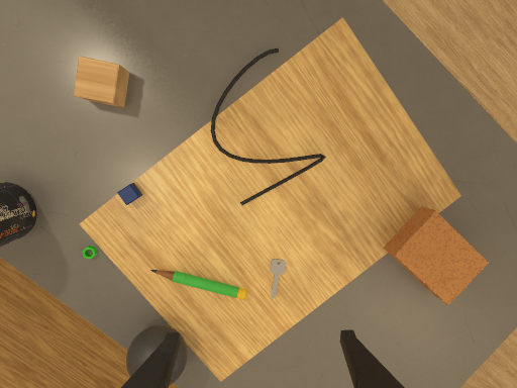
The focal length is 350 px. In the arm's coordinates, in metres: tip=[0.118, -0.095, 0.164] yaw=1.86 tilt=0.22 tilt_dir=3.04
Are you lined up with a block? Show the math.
Block: at (129, 193)
Where the gripper would land: (239, 221)
Gap right in the image ≈ -0.121 m
Gap up in the image ≈ 0.039 m
Image right, in the arm's axes = (cos(yaw), sin(yaw)) = (cos(1.86), sin(1.86)) = (-0.285, 0.958)
Image up, in the arm's axes = (-sin(yaw), cos(yaw)) = (-0.958, -0.285)
Move = gap right · image right + gap up · image up = -0.121 · (-0.285, 0.958) + 0.039 · (-0.958, -0.285) = (-0.003, -0.127) m
Goal = tip + move = (0.118, -0.095) + (-0.003, -0.127) = (0.115, -0.222) m
Distance to move = √((-0.003)² + (-0.127)²) = 0.127 m
Lined up (within 0.02 m)? 0.127 ≥ 0.02, so no
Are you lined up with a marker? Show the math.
Marker: at (203, 284)
Where the gripper would land: (239, 221)
Gap right in the image ≈ -0.045 m
Gap up in the image ≈ -0.071 m
Image right, in the arm's axes = (cos(yaw), sin(yaw)) = (cos(1.86), sin(1.86)) = (-0.285, 0.958)
Image up, in the arm's axes = (-sin(yaw), cos(yaw)) = (-0.958, -0.285)
Move = gap right · image right + gap up · image up = -0.045 · (-0.285, 0.958) + (-0.071) · (-0.958, -0.285) = (0.081, -0.023) m
Goal = tip + move = (0.118, -0.095) + (0.081, -0.023) = (0.199, -0.118) m
Distance to move = √(0.081² + (-0.023)²) = 0.084 m
Lined up (within 0.02 m)? 0.084 ≥ 0.02, so no
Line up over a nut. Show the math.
Nut: at (86, 253)
Where the gripper would land: (239, 221)
Gap right in the image ≈ -0.177 m
Gap up in the image ≈ -0.031 m
Image right, in the arm's axes = (cos(yaw), sin(yaw)) = (cos(1.86), sin(1.86)) = (-0.285, 0.958)
Image up, in the arm's axes = (-sin(yaw), cos(yaw)) = (-0.958, -0.285)
Move = gap right · image right + gap up · image up = -0.177 · (-0.285, 0.958) + (-0.031) · (-0.958, -0.285) = (0.080, -0.161) m
Goal = tip + move = (0.118, -0.095) + (0.080, -0.161) = (0.198, -0.256) m
Distance to move = √(0.080² + (-0.161)²) = 0.180 m
Lined up to begin with (within 0.02 m)? 0.180 ≥ 0.02, so no
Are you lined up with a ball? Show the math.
Ball: at (148, 346)
Where the gripper would land: (239, 221)
Gap right in the image ≈ -0.100 m
Gap up in the image ≈ -0.119 m
Image right, in the arm's axes = (cos(yaw), sin(yaw)) = (cos(1.86), sin(1.86)) = (-0.285, 0.958)
Image up, in the arm's axes = (-sin(yaw), cos(yaw)) = (-0.958, -0.285)
Move = gap right · image right + gap up · image up = -0.100 · (-0.285, 0.958) + (-0.119) · (-0.958, -0.285) = (0.143, -0.062) m
Goal = tip + move = (0.118, -0.095) + (0.143, -0.062) = (0.261, -0.157) m
Distance to move = √(0.143² + (-0.062)²) = 0.156 m
Lined up (within 0.02 m)? 0.156 ≥ 0.02, so no
